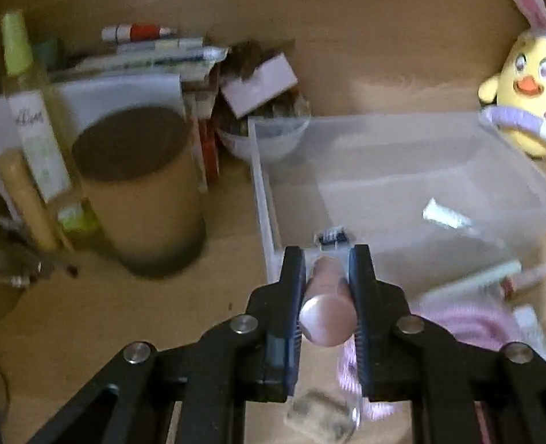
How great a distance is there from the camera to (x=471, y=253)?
0.246 meters

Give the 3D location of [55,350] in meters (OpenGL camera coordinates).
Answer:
(-0.179, -0.109, -0.234)

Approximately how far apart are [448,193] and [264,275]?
218 millimetres

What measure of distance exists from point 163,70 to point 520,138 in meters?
0.425

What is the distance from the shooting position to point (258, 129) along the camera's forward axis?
1.044 feet

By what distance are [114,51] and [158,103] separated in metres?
0.143

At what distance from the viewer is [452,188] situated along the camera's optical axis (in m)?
0.355

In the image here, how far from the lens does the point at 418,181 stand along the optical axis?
365mm

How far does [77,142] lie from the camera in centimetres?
22.9

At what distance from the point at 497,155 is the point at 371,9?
227 millimetres

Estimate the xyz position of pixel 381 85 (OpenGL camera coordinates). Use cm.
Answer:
(14.2, 17.9, -42.6)

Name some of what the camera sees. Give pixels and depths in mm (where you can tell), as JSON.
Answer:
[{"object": "clear plastic box", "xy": [266, 199]}, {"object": "pink cord", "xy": [456, 320]}, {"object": "rose-pink tube", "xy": [326, 314], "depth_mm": 88}, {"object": "bottle", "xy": [37, 119], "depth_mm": 212}, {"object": "brown cylinder", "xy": [140, 188], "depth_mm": 218}]

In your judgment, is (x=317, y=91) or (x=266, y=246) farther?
(x=317, y=91)

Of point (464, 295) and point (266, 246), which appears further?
point (464, 295)

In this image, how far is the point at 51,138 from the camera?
22.7cm

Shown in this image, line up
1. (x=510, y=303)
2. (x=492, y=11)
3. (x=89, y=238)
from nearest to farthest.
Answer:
1. (x=510, y=303)
2. (x=89, y=238)
3. (x=492, y=11)

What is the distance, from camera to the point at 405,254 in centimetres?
22.5

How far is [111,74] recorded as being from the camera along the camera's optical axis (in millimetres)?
247
